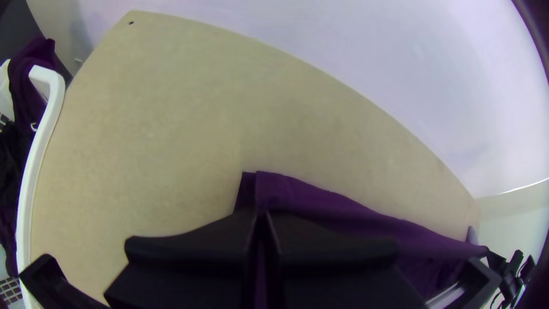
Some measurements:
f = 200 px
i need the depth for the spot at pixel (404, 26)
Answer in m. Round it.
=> 0.19 m
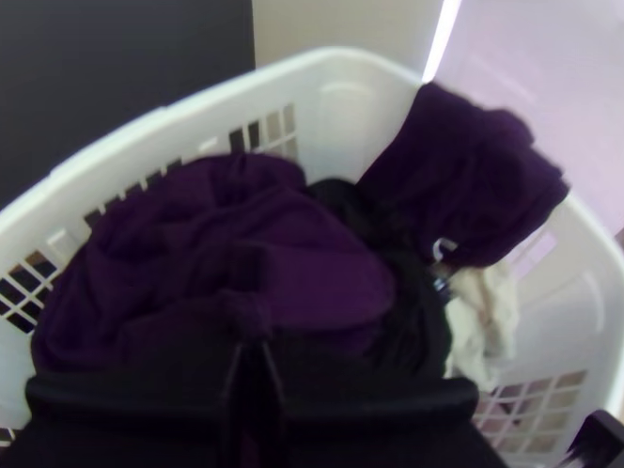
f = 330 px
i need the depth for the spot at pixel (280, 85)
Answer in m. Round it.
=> 0.29 m
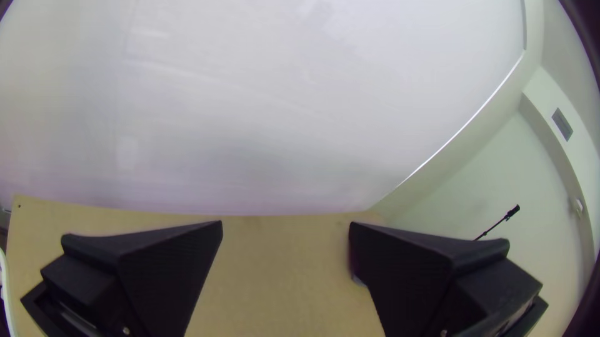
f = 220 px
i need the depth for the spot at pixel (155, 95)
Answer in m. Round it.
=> 0.31 m
